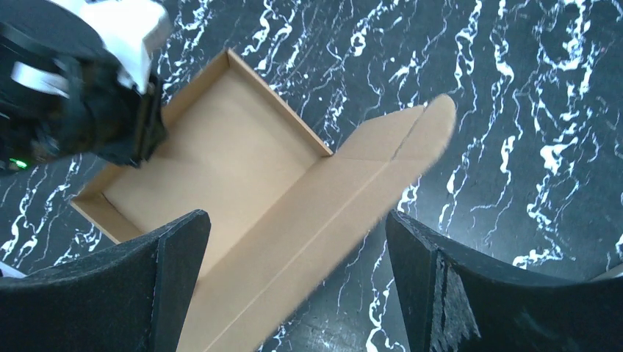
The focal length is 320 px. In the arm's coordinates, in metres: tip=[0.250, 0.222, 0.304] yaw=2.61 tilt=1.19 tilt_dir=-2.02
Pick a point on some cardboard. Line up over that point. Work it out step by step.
Cardboard: at (241, 183)
Going straight down, the gripper lands at: (351, 256)
Gap right in the image ~ -0.144 m
Gap up in the image ~ 0.101 m
Image right, in the arm's axes = (cos(yaw), sin(yaw)) = (cos(2.61), sin(2.61)) = (-0.862, 0.507)
Image up, in the arm's axes = (-sin(yaw), cos(yaw)) = (-0.507, -0.862)
Move = gap right * image right + gap up * image up = -0.144 * (-0.862, 0.507) + 0.101 * (-0.507, -0.862) = (0.073, -0.160) m
Target = tip + move = (0.250, 0.222) + (0.073, -0.160) = (0.323, 0.062) m
Distance to move = sqrt(0.073**2 + (-0.160)**2) = 0.176 m
Lined up already (within 0.02 m)? 0.176 >= 0.02, so no
